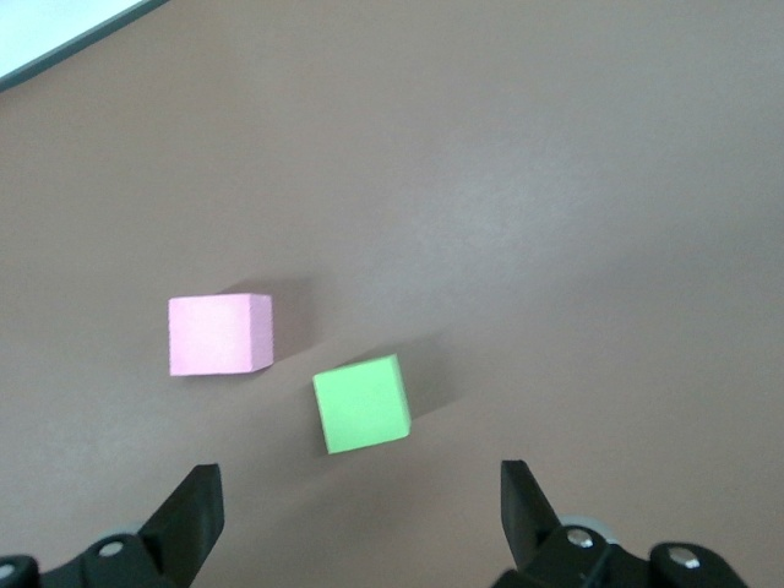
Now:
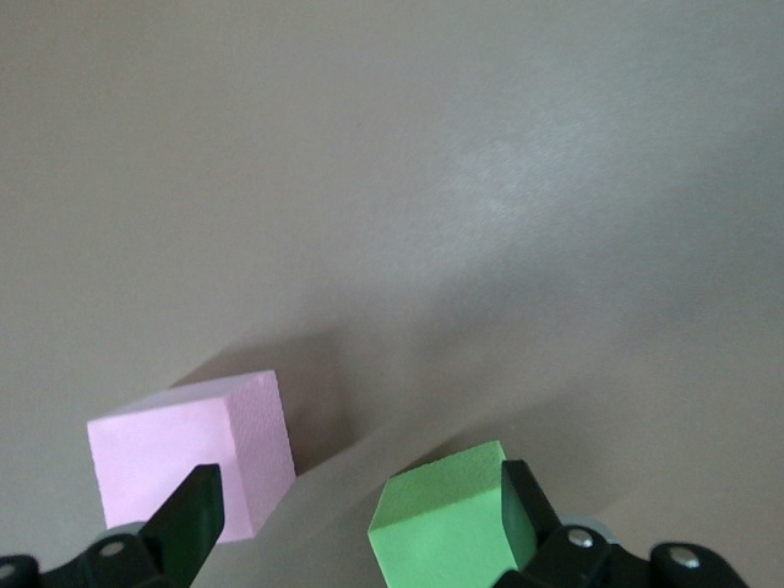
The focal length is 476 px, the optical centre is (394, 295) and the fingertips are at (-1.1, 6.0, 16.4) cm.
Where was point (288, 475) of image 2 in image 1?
[270, 357]
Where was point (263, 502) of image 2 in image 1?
[258, 358]
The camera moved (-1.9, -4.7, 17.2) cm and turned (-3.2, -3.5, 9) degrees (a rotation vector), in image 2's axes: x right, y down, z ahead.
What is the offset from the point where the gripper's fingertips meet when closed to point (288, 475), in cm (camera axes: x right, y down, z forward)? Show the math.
Match in image 1: (270, 357)
Lens distortion: small
Corrected for the turn = (270, 357) rotated by (3.2, 3.5, -9) degrees = (310, 346)
Disparity in y = 346 - 475 = -129 px
Pixels from centre = 346 - 295 = 51 px
Depth = (focal length * move down - pixels from centre * move ahead) / disparity = (476 * (-4.7) - 51 * 17.2) / (-129) = (-2237.2 - 877.2) / (-129) = -3114.4 / (-129) = 24.1 cm
Right of the camera = (x - centre x) * depth / focal length = (288 - 394) * 24.1 / 476 = -5.4 cm
Down from the camera = (y - centre y) * depth / focal length = (475 - 295) * 24.1 / 476 = 9.1 cm
Offset = (right, down, depth) - fingertips = (-5.4, 9.1, 24.1) - (-1.1, 6.0, 16.4) = (-4.3, 3.1, 7.7) cm
Between the fingers? no
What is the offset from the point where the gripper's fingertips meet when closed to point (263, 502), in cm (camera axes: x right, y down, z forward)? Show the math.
Match in image 1: (258, 358)
Lens distortion: small
Corrected for the turn = (258, 358) rotated by (3.2, 3.5, -9) degrees = (299, 348)
Disparity in y = 348 - 502 = -154 px
Pixels from centre = 348 - 295 = 53 px
Depth = (focal length * move down - pixels from centre * move ahead) / disparity = (476 * (-4.7) - 53 * 17.2) / (-154) = (-2237.2 - 911.6) / (-154) = -3148.8 / (-154) = 20.4 cm
Right of the camera = (x - centre x) * depth / focal length = (263 - 394) * 20.4 / 476 = -5.6 cm
Down from the camera = (y - centre y) * depth / focal length = (502 - 295) * 20.4 / 476 = 8.9 cm
Offset = (right, down, depth) - fingertips = (-5.6, 8.9, 20.4) - (-1.1, 6.0, 16.4) = (-4.5, 2.9, 4.0) cm
Between the fingers? no
